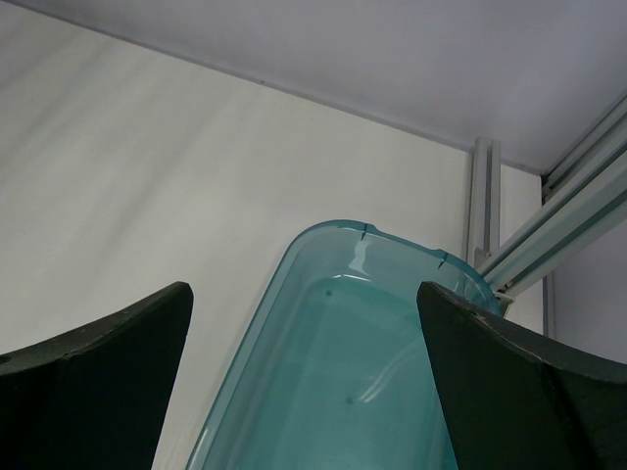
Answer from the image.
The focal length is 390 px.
The teal bin at <327, 389> is positioned to the gripper's right.
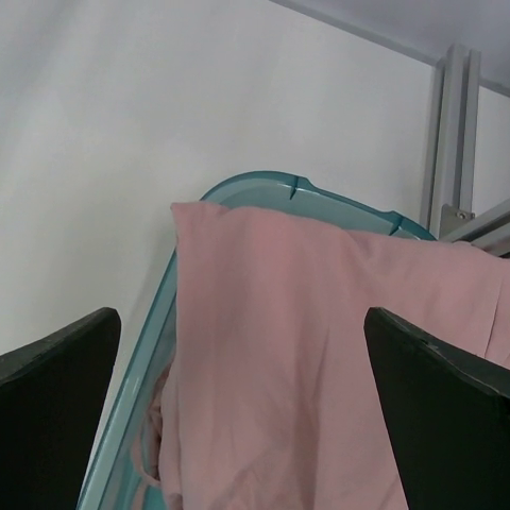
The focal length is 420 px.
The teal bin at <111, 482> is positioned to the gripper's left.
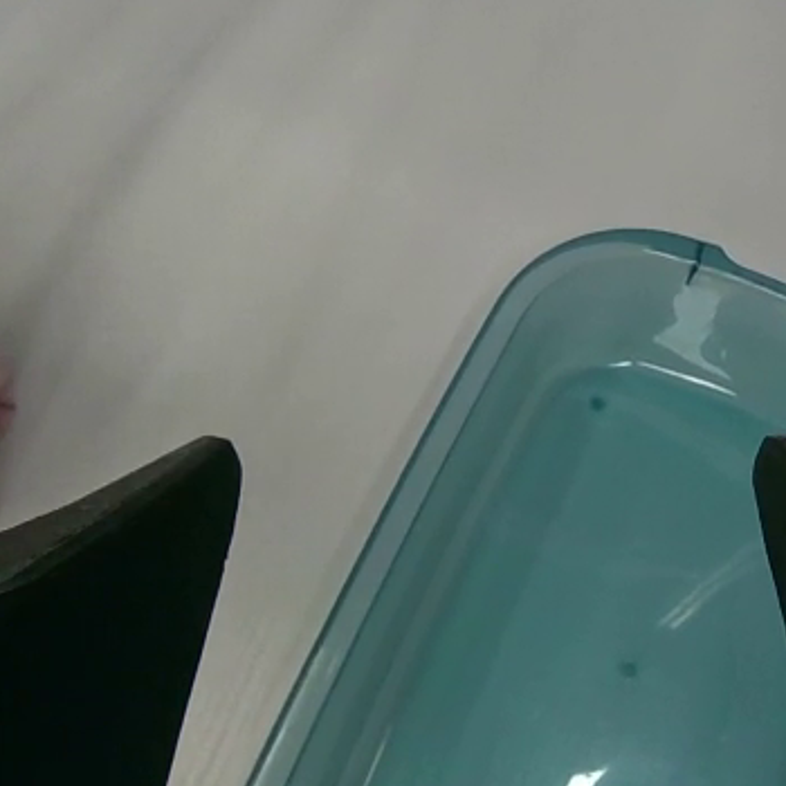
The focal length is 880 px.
The teal bin at <549, 683> is positioned to the gripper's right.
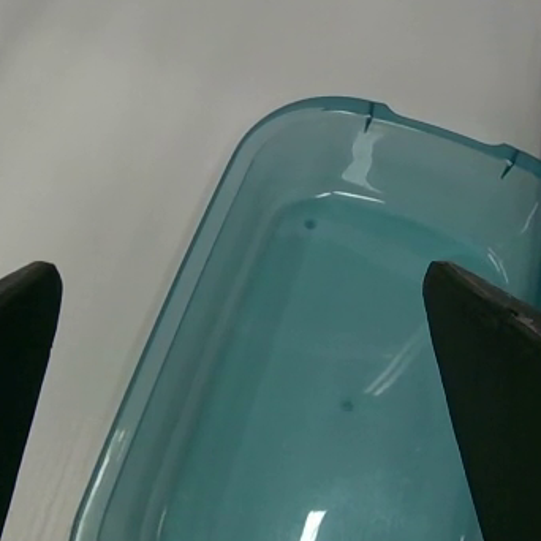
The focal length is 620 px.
The teal bin at <282, 434> is positioned to the gripper's right.
